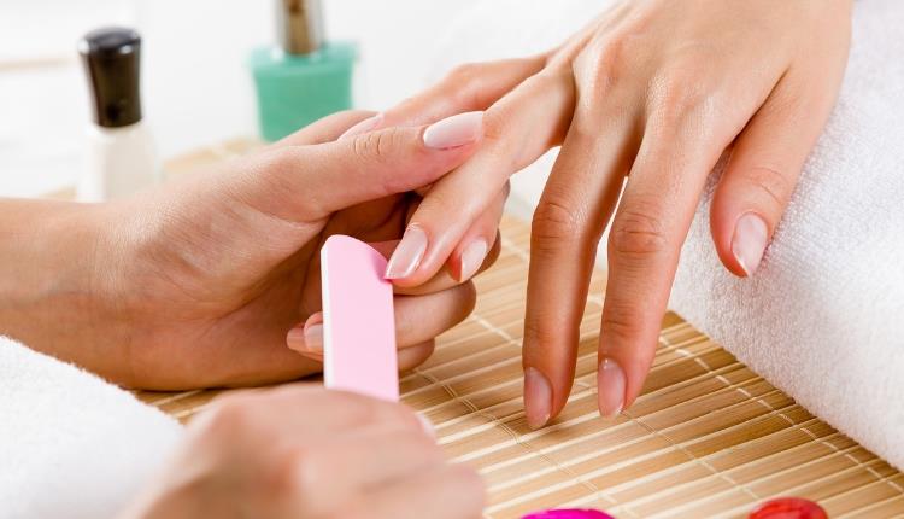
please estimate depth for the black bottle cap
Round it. Around 79 centimeters.
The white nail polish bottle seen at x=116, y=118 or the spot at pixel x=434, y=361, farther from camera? The white nail polish bottle seen at x=116, y=118 is further.
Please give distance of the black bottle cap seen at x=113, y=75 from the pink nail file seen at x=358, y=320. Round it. That's roughly 25 centimeters.
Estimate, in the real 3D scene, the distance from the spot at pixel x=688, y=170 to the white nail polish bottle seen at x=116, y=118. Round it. It's about 27 centimeters.
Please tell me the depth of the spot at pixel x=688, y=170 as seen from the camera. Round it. Approximately 63 centimeters.
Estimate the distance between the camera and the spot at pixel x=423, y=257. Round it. Around 63 centimeters.
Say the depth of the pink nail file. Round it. It's 58 centimeters away.
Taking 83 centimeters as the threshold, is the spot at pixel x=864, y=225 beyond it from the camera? nope
